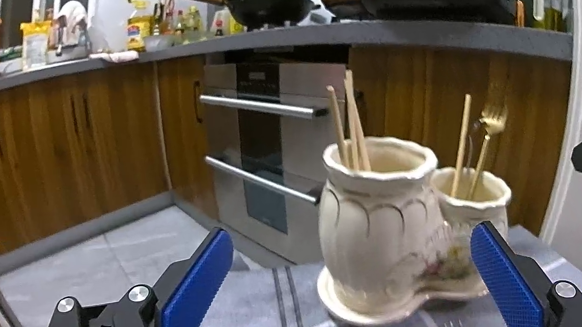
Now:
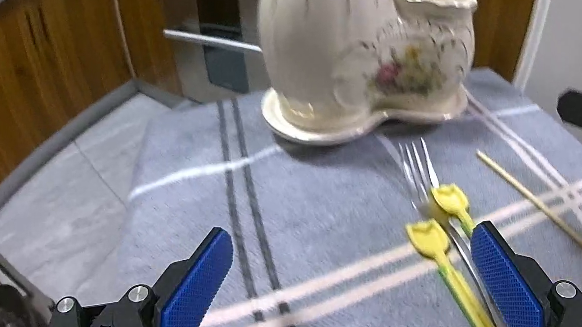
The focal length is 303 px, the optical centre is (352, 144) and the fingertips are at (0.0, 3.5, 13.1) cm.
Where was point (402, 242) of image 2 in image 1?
out of view
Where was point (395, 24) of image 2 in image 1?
[440, 229]
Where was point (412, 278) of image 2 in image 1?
out of view
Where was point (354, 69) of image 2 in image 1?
[405, 272]
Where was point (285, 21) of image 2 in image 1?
[347, 235]
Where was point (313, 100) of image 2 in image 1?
[367, 291]
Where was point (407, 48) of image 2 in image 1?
[450, 249]
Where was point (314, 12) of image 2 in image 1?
[374, 231]
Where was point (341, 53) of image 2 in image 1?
[395, 264]
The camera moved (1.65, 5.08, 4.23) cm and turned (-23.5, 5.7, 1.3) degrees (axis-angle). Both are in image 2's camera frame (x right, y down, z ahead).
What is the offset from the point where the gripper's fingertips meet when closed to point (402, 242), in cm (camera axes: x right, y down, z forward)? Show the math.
In image 1: out of view, so can't triangulate
Depth by eye ≈ 17.8 cm
Right of the camera ≈ 3.1 cm
Down from the camera ≈ 6.0 cm
From the fingertips = (right, down, depth) - fingertips = (3.1, 6.0, 17.8) - (0.0, 3.5, 13.1) = (3.1, 2.5, 4.7) cm
Is that point where the fingertips would close? no
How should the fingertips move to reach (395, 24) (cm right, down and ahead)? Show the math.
In image 1: (440, 229)
Lens distortion: too large to triangulate
Depth by eye ≈ 19.2 cm
Right of the camera ≈ 2.8 cm
Down from the camera ≈ -8.1 cm
From the fingertips = (right, down, depth) - fingertips = (2.8, -8.1, 19.2) - (0.0, 3.5, 13.1) = (2.8, -11.6, 6.1) cm
Is that point where the fingertips would close? no
